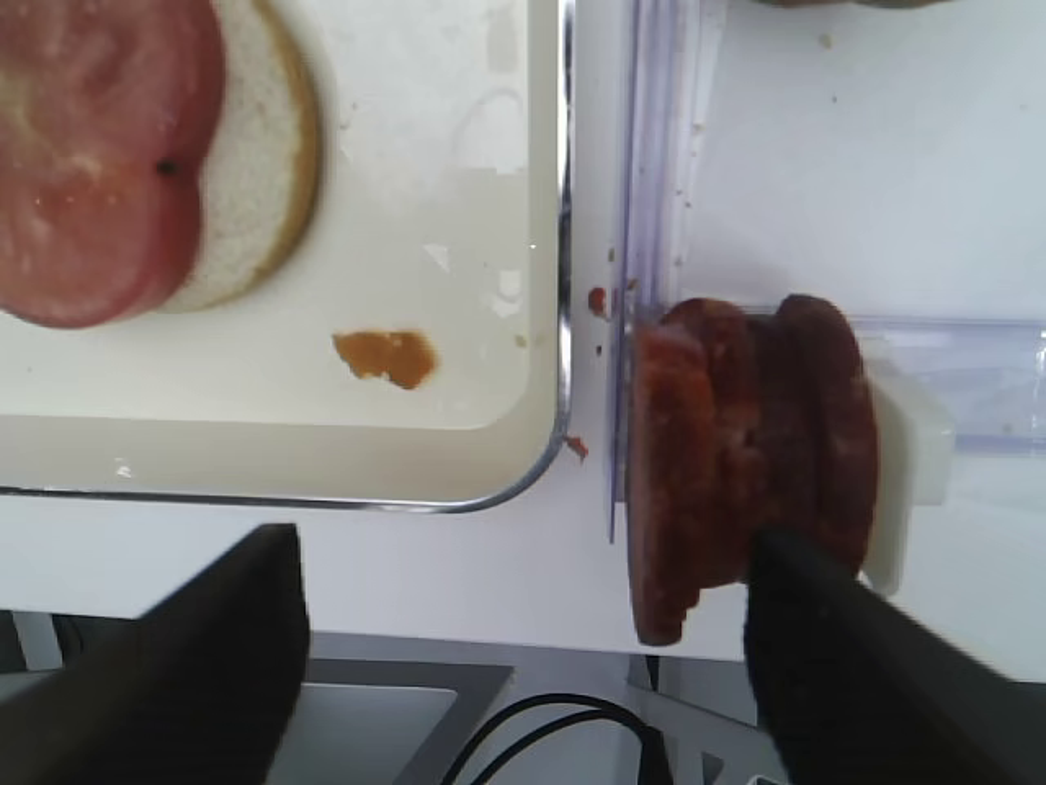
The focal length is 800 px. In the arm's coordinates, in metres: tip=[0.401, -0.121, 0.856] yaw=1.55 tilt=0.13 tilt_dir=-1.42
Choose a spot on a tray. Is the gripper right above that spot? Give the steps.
Tray: at (234, 401)
Going straight down, the gripper lands at: (563, 398)
Error right in the image ≈ -0.089 m
Error up in the image ≈ -0.015 m
Image right, in the arm's axes = (cos(yaw), sin(yaw)) = (cos(1.55), sin(1.55)) = (0.021, 1.000)
Image up, in the arm's axes = (-sin(yaw), cos(yaw)) = (-1.000, 0.021)
Move = error right · image right + error up · image up = -0.089 · (0.021, 1.000) + (-0.015) · (-1.000, 0.021) = (0.013, -0.089) m
New position = tip + move = (0.401, -0.121) + (0.013, -0.089) = (0.414, -0.210) m
Length of the move = √(0.013² + (-0.089)²) = 0.090 m
Lined up (within 0.02 m)? 0.090 ≥ 0.02, so no
